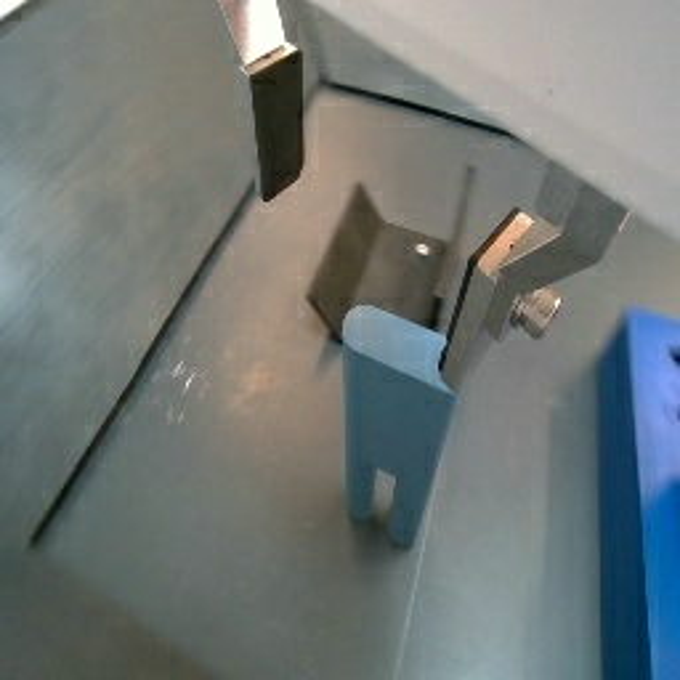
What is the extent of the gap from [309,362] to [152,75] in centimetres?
26.3

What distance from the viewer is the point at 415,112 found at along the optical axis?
520mm

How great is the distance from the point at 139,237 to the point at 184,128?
0.344 ft

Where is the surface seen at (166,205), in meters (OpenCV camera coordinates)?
(-0.154, -0.096, 0.385)

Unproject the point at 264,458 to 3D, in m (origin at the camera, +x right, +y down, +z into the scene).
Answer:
(-0.051, 0.065, 0.315)

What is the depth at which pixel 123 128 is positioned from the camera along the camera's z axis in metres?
0.372

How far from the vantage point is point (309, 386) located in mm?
343

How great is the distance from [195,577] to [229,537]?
2.9cm

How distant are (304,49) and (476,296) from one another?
533 millimetres

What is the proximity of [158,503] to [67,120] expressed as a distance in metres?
0.249

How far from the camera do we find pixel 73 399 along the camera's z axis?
0.312m

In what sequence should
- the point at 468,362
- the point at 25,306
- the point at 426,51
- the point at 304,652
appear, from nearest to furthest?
the point at 426,51
the point at 468,362
the point at 304,652
the point at 25,306

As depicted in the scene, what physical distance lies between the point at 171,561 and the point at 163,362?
13.1 centimetres

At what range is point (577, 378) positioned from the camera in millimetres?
338

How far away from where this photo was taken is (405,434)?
0.638ft

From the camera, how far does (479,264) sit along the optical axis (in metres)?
0.101

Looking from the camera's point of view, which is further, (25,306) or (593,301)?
(593,301)

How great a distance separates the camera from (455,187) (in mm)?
452

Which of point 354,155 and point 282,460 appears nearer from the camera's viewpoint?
point 282,460

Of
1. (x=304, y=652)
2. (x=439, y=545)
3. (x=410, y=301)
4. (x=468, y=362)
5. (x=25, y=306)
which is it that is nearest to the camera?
(x=468, y=362)

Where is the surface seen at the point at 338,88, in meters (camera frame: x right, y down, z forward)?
(0.009, -0.254, 0.552)

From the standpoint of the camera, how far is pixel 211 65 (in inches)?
17.59

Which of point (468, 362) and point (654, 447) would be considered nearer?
point (468, 362)
